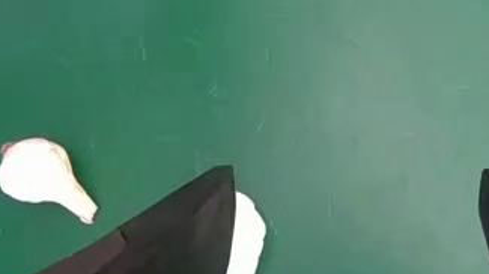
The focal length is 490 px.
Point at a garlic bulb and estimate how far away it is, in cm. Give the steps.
Pixel: (36, 179)
Opposite edges: (42, 200), (60, 146)
Apparent span = √((60 - 42)² + (200 - 146)²) = 57 px
True span ≈ 3.5 cm
Depth = focal length · true span / apparent span = 490 · 3.5 / 57 = 30.1 cm
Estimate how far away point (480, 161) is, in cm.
31.0
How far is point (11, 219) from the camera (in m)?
0.32
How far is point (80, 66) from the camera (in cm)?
35.3
